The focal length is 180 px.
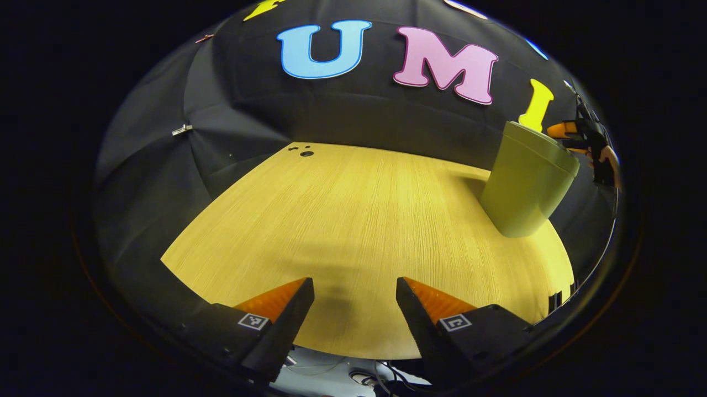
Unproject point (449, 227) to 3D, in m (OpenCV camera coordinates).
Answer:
(0.215, 0.062, 0.354)

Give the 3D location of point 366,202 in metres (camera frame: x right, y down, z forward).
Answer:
(0.029, -0.003, 0.411)

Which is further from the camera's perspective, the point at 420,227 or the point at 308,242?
the point at 420,227

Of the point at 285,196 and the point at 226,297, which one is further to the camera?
the point at 285,196

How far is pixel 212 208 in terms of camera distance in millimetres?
355

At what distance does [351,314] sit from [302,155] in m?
0.589

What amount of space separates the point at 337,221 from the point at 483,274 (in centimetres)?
32.8

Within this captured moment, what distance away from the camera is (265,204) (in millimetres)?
383

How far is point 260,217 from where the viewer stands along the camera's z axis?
347mm

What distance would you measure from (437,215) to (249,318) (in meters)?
0.415

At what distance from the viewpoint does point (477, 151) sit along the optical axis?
0.538 meters

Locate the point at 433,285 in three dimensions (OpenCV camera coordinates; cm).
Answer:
(13.2, 15.4, 24.3)

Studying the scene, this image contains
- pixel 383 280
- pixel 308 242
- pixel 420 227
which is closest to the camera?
pixel 383 280

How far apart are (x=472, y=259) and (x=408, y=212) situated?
19.2cm

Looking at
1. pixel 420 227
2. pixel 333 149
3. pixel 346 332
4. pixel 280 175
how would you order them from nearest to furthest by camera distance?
pixel 346 332 → pixel 420 227 → pixel 280 175 → pixel 333 149

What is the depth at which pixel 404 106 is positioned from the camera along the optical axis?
493mm

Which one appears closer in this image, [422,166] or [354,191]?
[354,191]

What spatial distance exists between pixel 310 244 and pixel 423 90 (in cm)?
60.0

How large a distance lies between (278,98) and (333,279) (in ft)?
2.258

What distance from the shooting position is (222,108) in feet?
1.571

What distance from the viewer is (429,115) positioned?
0.496m

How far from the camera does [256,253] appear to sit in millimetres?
274

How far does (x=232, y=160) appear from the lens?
612mm
